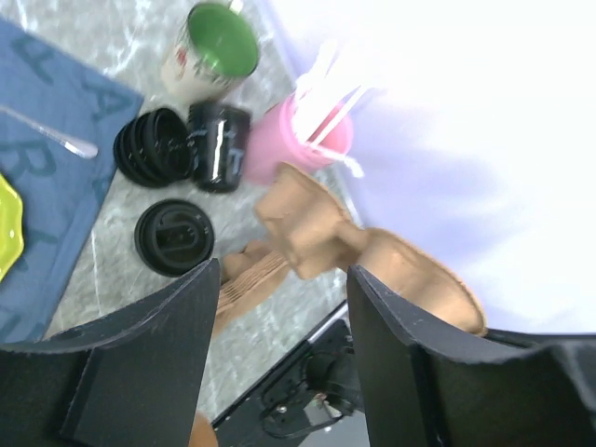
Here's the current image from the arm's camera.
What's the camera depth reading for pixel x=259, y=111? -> 0.616 metres
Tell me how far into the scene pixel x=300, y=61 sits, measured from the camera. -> 0.682 metres
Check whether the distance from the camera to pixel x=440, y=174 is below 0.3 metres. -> no
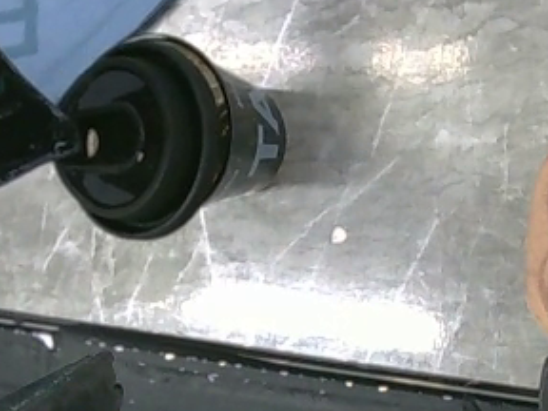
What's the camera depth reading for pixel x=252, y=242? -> 0.454 metres
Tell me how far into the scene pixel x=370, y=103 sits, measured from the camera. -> 0.420 metres
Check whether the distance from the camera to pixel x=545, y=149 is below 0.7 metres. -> yes
